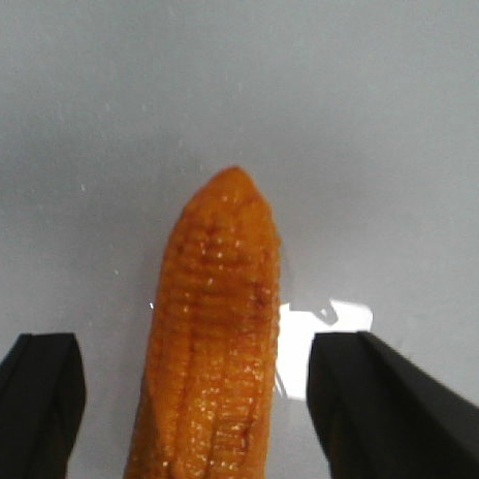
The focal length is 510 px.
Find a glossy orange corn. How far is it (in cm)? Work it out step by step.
Position in the image: (200, 436)
Edge pixels: (152, 325), (276, 348)
Span in pixels = sqrt((276 - 152)**2 + (348 - 325)**2) = 126 px
Physical span ~ 3.9 cm
Depth = focal length * physical span / span in pixels = 510 * 3.9 / 126 = 15.8 cm
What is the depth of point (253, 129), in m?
0.187
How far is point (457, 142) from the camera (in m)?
0.182
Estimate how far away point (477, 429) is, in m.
0.075
